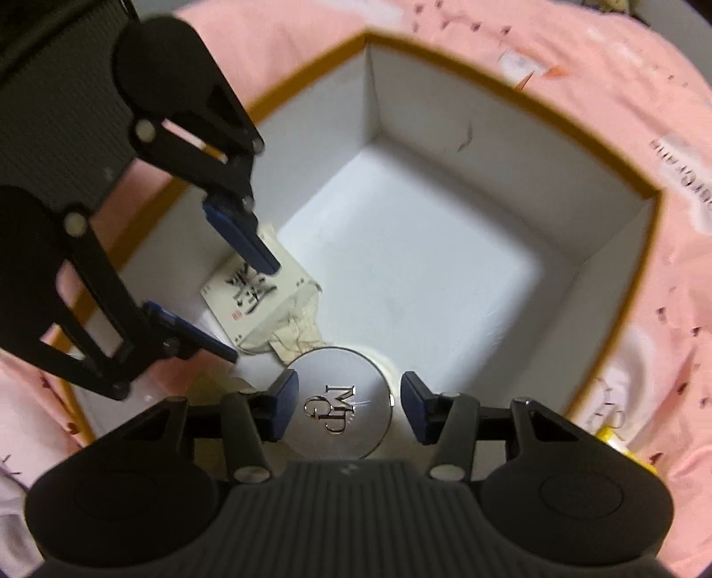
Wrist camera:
Give the depth of the white box at pixel column 445, row 289 relative to the camera. I need it in inches. No need to be exact. -> 9 inches
What depth would a depth sensor at the camera report for the crumpled cream pouch at pixel column 296, row 331 in inches? No need to be exact. -> 9 inches
So how far away from us is the round silver tin at pixel column 341, row 416 in this picture in inches? No need to be exact. -> 7 inches
Let me know the depth of the spot at column 180, row 431. I need it in inches. No need to be exact. -> 3 inches
In this picture, how far from the camera is the spot at column 298, row 439 in inches? No need to be exact. -> 7 inches
closer to camera: the spot at column 594, row 244 or the spot at column 72, row 361? -> the spot at column 72, row 361
Between the spot at column 402, row 431 and the spot at column 340, row 550, which is further from where the shot was taken? -> the spot at column 402, row 431
Under 10 inches from the camera, the spot at column 157, row 239? (Y/N) -> Y
